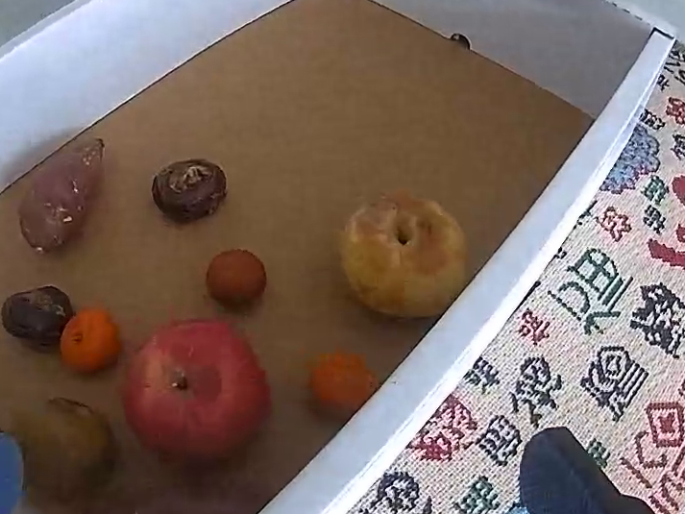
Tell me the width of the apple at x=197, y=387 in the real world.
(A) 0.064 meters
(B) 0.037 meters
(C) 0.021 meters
(A) 0.064 meters
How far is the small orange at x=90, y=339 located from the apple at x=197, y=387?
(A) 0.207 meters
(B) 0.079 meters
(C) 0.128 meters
(B) 0.079 meters
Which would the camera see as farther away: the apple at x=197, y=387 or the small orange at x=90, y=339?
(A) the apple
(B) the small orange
(B) the small orange
